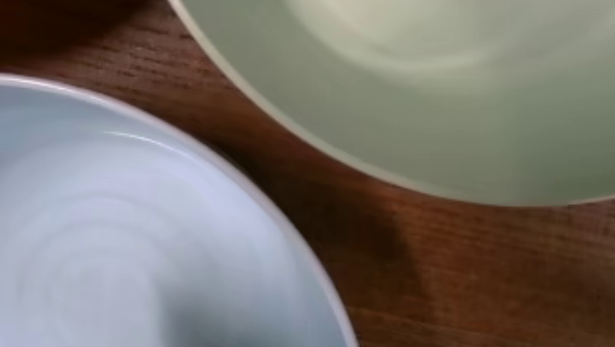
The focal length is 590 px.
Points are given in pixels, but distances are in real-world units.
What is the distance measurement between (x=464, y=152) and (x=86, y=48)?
0.085 m

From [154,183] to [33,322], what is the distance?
50 millimetres

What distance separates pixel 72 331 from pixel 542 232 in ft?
0.388

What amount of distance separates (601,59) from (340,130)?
0.063m

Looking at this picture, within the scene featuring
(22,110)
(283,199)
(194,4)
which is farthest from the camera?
(283,199)

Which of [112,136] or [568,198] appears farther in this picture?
[112,136]

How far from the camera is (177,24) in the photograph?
13.0 centimetres

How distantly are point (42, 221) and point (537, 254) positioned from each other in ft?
0.388

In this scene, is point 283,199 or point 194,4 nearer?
point 194,4

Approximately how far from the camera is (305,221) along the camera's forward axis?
14.0 cm

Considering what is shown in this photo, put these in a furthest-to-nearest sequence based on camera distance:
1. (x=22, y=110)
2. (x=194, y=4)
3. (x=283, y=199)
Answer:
1. (x=283, y=199)
2. (x=22, y=110)
3. (x=194, y=4)

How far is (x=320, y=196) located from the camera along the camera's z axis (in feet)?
0.454

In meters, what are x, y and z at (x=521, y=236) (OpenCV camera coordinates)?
(0.050, 0.015, 0.139)

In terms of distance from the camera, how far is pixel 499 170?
9.6cm

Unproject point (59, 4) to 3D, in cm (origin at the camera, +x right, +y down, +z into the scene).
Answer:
(-5.4, -3.7, 13.0)

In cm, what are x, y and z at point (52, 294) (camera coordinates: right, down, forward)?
(-6.4, 3.0, 14.6)

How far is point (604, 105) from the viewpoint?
4.29 inches

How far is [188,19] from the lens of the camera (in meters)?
0.083

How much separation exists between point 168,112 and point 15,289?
0.199ft

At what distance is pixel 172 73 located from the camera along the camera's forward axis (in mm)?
133

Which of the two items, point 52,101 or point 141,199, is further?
point 141,199

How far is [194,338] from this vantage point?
0.485ft

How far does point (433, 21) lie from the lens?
5.03 inches
